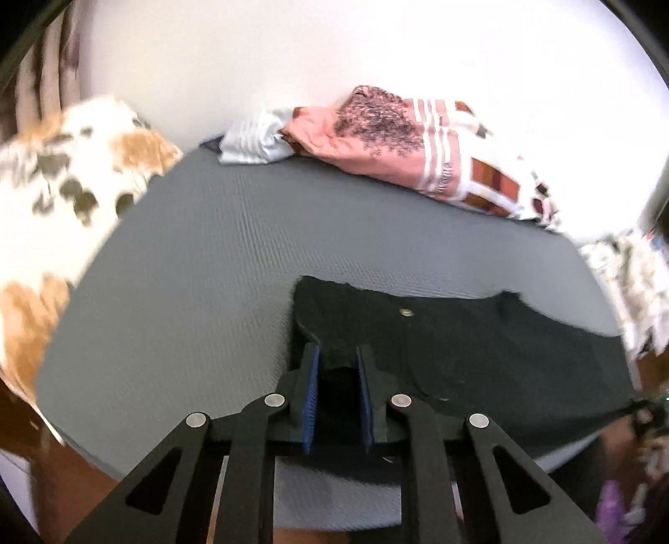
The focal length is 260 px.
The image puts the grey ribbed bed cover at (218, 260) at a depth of 28.3 centimeters.
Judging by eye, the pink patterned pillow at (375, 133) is 43.0 centimeters from the camera.
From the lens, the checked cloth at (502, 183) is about 44.1 centimeters away.
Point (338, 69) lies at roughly 42.3 centimeters from the camera.
